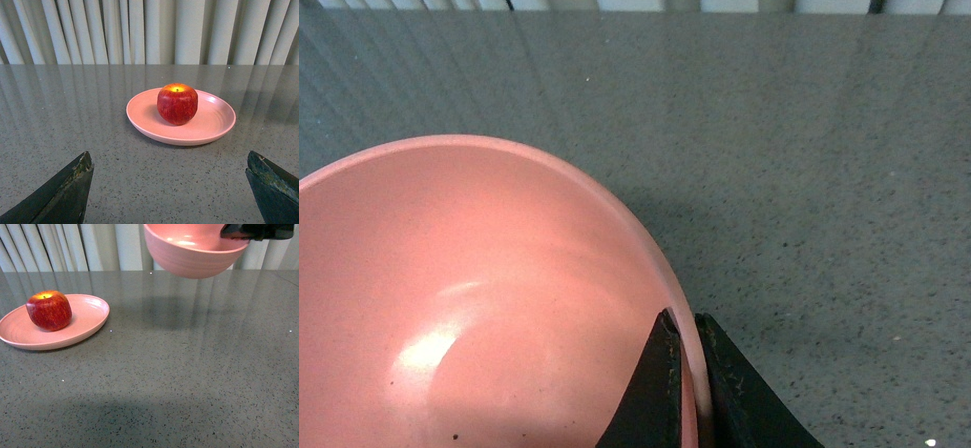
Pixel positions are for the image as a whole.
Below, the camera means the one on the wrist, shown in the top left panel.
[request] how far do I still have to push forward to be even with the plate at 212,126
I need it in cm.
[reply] 19.8
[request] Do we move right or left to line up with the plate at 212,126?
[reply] right
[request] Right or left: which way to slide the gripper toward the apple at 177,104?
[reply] right
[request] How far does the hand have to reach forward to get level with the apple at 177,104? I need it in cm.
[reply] 18.9
